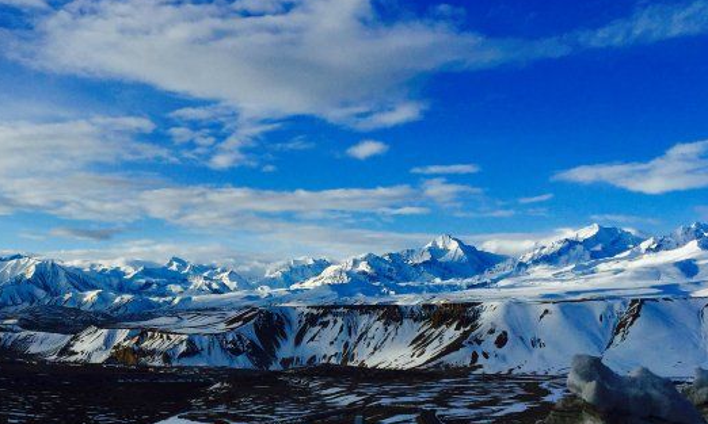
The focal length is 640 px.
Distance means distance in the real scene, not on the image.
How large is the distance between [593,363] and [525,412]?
6139 cm

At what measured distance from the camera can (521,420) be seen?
52.0m

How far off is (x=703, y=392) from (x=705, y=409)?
792 mm

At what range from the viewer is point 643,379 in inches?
651

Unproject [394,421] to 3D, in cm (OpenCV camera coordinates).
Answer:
(453, 2384, 7247)

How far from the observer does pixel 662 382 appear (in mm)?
16617

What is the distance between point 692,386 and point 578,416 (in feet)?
22.8

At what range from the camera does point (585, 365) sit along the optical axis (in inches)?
654

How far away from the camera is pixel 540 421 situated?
1778cm

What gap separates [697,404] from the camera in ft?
67.2

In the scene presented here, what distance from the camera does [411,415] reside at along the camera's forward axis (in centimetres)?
7745

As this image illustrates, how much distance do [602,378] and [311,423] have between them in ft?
218

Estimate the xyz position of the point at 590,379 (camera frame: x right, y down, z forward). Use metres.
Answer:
(6.00, 4.26, 16.20)

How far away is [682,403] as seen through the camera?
53.7ft

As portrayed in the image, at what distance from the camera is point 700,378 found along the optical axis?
69.0 ft

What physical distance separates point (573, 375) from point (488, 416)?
193 feet

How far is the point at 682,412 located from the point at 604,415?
2.08 meters

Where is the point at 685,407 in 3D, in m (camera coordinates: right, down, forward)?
(8.49, 5.00, 16.35)
